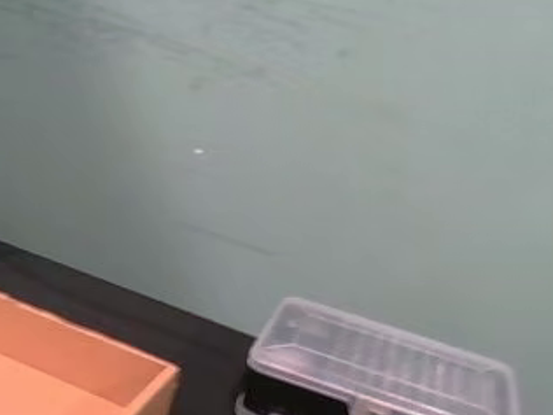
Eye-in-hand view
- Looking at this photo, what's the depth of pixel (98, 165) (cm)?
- Somewhere near 82.0 cm.
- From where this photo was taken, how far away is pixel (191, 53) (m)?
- I'd say 0.749 m.
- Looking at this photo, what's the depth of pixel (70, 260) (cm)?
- 87.2 cm from the camera.
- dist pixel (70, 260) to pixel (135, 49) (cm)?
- Straight line: 28.3 cm.
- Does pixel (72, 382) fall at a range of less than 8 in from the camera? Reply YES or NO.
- NO.
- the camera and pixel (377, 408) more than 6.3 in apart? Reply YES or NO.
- YES.
